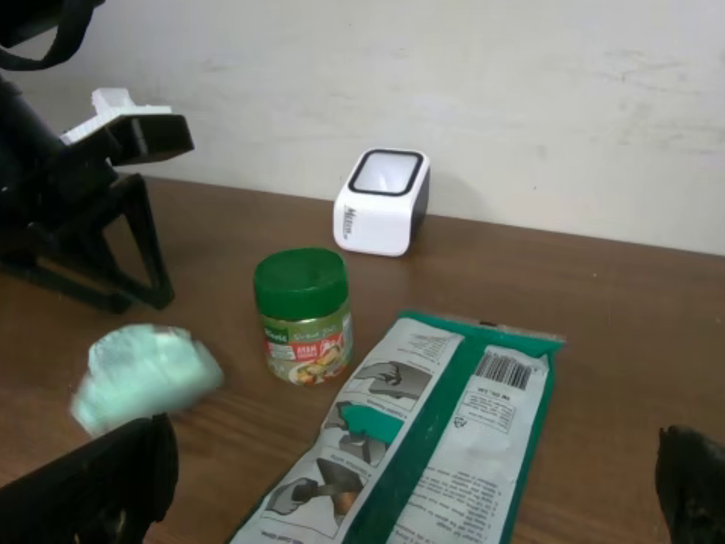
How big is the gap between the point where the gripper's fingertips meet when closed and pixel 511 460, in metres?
0.221

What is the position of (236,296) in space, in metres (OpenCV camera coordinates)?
(-0.122, 0.024, 0.491)

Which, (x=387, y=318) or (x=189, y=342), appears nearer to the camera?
(x=189, y=342)

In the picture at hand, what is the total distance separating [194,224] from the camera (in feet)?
2.160

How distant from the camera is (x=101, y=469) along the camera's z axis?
0.082m

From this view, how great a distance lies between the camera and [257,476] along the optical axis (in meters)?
0.303

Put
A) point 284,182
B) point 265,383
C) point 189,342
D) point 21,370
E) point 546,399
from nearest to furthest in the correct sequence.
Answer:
1. point 546,399
2. point 189,342
3. point 265,383
4. point 21,370
5. point 284,182

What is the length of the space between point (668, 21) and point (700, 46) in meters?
0.039

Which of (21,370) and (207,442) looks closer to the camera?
(207,442)

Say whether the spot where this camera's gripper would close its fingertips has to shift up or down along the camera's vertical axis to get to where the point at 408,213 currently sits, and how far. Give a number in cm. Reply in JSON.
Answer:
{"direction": "up", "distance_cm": 9.7}

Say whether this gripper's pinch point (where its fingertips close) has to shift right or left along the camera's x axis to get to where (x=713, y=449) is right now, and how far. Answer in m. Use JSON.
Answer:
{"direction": "right", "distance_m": 0.049}

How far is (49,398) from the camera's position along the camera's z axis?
1.237 feet

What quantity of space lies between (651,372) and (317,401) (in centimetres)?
25.6

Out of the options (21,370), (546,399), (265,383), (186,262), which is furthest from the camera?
(186,262)

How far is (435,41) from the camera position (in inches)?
21.89

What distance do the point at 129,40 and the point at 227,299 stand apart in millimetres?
489

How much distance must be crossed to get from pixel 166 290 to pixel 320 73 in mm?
420

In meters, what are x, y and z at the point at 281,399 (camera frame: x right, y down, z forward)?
(-0.058, 0.092, 0.361)

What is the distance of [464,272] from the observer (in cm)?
51.3

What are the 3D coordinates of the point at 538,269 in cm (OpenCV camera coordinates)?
(18.9, -0.2, 51.2)

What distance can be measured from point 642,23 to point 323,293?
0.419m

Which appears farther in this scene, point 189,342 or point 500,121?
point 500,121

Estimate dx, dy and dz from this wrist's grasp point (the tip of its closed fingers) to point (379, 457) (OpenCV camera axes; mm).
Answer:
(2, 73, 190)

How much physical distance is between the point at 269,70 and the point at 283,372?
0.460 m

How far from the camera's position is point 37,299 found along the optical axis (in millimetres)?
503

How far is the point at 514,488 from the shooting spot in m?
0.269

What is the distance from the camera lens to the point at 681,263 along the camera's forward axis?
1.664 feet
